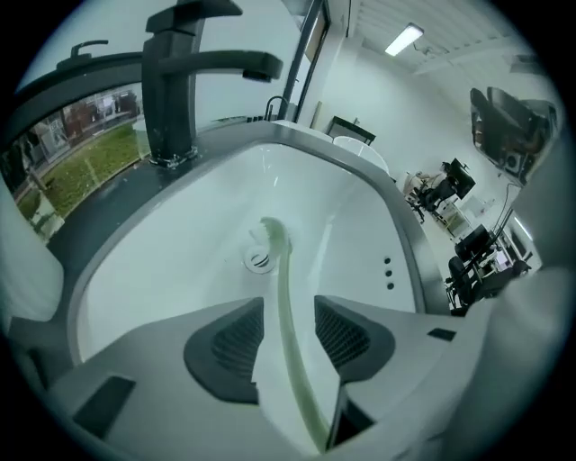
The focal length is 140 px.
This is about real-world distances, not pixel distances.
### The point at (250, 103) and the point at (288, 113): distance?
~162 cm.

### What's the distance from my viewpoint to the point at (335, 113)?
~316 cm.

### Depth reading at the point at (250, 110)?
~132 cm.

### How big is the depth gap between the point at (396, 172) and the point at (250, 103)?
~271 cm.

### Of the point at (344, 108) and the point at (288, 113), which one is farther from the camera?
The point at (344, 108).

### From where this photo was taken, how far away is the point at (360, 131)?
~315 cm.

